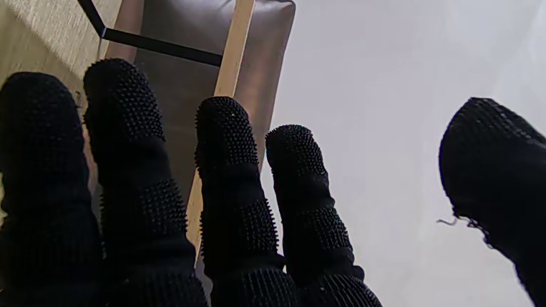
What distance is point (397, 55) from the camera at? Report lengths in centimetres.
52.2
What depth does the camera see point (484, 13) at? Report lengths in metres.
0.545
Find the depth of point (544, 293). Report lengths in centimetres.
6.6
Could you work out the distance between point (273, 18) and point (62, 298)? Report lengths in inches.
19.0
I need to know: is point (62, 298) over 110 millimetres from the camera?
no
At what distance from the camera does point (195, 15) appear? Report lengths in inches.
19.4
